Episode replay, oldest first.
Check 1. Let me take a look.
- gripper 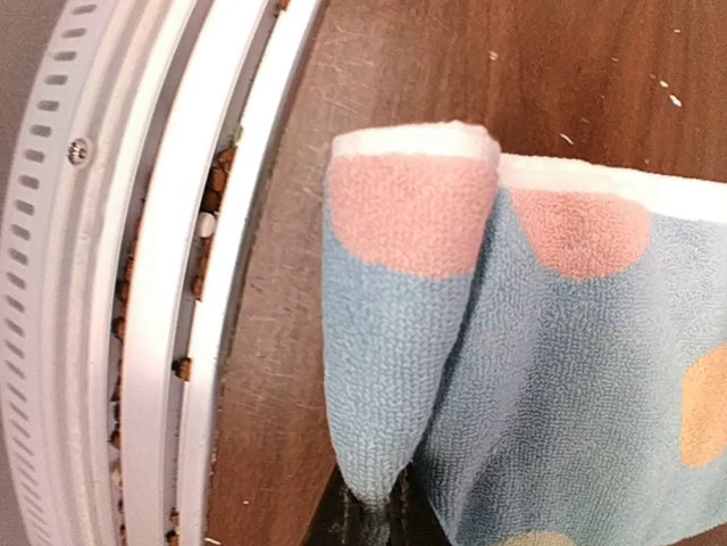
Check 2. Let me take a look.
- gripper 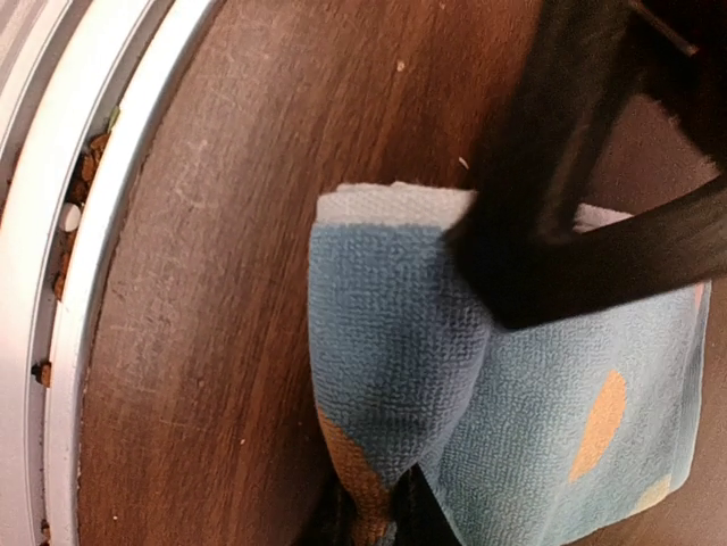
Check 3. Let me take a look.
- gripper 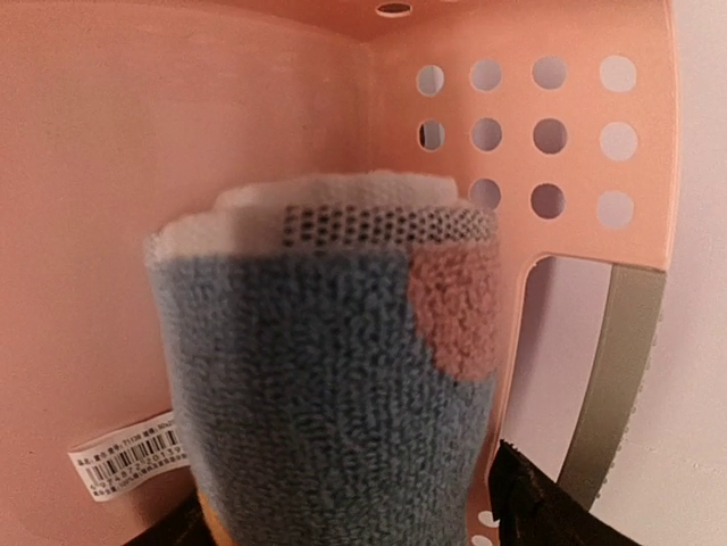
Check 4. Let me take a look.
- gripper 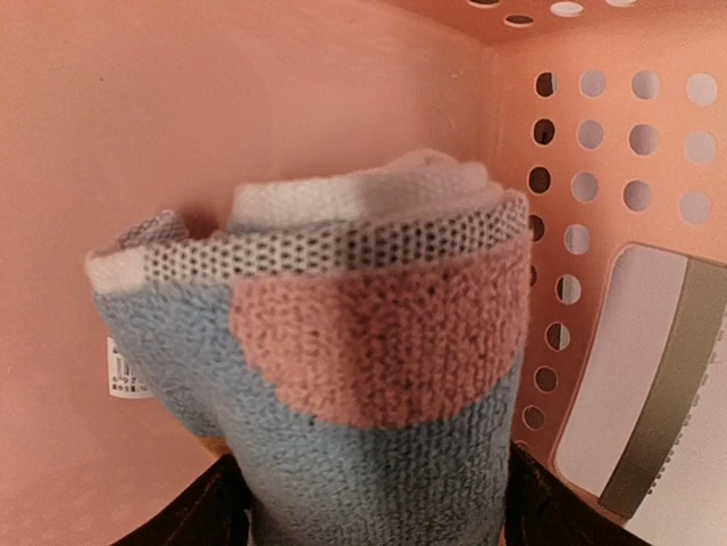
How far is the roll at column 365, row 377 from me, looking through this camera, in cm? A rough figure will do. 6
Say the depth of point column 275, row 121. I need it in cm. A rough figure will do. 8
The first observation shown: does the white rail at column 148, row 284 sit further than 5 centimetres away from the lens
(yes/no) Yes.
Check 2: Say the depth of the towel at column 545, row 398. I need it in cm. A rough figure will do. 10
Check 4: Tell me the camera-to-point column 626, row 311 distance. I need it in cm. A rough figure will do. 11
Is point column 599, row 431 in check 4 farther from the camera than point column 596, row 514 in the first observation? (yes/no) Yes.
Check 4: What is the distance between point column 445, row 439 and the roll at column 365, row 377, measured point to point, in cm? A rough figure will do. 2
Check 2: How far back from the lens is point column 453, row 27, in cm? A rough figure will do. 10
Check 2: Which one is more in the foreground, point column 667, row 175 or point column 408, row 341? point column 408, row 341
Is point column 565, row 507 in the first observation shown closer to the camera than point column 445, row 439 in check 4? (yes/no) No.
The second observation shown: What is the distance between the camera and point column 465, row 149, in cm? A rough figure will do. 11
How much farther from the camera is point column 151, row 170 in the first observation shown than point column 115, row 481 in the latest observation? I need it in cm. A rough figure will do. 4
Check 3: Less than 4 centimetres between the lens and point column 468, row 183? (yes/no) No.
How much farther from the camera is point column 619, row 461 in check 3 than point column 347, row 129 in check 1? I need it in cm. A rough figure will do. 4
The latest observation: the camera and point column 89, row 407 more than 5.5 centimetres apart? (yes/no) Yes.
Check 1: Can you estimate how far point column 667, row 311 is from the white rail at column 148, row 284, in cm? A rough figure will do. 17
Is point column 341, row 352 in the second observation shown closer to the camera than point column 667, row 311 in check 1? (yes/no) Yes.
